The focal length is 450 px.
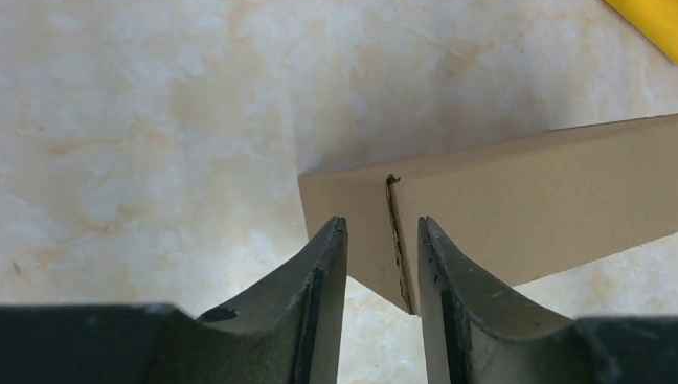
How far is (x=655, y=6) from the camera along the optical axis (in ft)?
1.411

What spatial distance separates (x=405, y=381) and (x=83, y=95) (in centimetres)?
33.5

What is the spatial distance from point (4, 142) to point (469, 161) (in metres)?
0.294

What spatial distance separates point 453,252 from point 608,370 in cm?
7.8

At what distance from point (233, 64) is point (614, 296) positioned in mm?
447

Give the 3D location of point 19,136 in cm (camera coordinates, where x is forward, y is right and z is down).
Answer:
(31.1, -20.7, -3.7)

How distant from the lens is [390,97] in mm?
383

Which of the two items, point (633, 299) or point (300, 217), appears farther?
point (633, 299)

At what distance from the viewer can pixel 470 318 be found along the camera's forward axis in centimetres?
6.9

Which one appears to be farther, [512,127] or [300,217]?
[512,127]

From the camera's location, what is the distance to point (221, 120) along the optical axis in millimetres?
346

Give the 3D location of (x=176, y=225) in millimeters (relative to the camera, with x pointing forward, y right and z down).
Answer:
(340, -116, 24)

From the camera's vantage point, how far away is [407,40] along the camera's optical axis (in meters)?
0.386

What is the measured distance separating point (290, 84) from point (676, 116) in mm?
265

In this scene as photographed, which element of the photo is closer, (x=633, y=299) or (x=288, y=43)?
(x=288, y=43)

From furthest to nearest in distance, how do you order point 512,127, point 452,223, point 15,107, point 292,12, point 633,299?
point 633,299, point 512,127, point 292,12, point 15,107, point 452,223

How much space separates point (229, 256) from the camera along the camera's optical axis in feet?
1.152

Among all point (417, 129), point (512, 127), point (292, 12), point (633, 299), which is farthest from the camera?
point (633, 299)

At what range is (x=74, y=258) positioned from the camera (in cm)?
32.3

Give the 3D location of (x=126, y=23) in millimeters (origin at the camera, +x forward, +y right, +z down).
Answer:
(325, -149, -118)

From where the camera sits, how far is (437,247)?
11.0 centimetres

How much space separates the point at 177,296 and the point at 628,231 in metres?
0.297

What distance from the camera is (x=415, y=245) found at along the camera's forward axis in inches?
7.56
